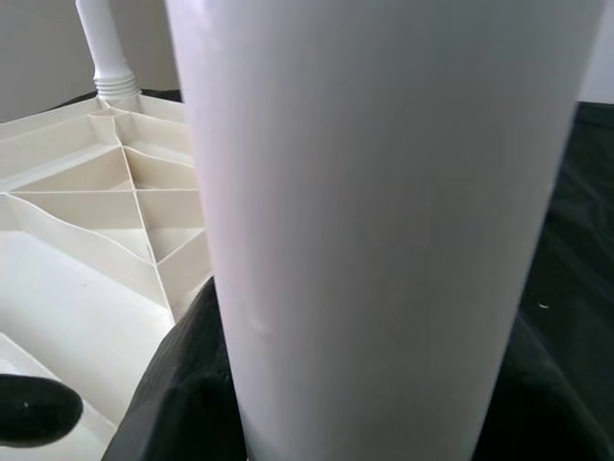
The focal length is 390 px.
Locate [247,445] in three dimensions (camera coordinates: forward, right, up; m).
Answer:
(0.062, -0.009, -0.036)

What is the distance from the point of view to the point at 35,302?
0.680 ft

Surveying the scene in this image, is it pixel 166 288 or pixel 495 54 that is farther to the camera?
pixel 166 288

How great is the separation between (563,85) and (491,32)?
1.3 cm

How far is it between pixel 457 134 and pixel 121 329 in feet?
0.65

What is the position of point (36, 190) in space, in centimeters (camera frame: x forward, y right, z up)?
(28.6, -20.2, 2.5)

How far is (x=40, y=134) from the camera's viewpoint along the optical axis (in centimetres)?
39.3

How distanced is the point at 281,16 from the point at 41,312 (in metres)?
0.22

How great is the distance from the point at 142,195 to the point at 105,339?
0.13 metres

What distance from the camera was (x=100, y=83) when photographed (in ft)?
1.48

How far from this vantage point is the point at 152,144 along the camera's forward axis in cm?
39.7

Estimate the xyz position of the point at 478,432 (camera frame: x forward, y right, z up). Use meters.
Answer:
(0.063, 0.029, -0.035)

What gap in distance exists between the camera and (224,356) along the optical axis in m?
0.06

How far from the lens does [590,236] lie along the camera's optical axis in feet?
0.94

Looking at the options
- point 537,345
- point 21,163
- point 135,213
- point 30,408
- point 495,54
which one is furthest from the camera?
point 21,163

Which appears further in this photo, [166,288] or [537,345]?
[166,288]

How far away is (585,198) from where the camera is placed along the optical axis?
1.109 feet

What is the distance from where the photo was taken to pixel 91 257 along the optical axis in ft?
0.77

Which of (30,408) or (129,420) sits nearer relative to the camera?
(129,420)

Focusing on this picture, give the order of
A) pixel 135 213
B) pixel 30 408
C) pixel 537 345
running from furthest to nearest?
pixel 135 213 → pixel 30 408 → pixel 537 345

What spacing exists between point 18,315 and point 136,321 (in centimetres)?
6.1

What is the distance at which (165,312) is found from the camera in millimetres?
207

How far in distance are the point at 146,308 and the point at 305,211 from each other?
188 mm
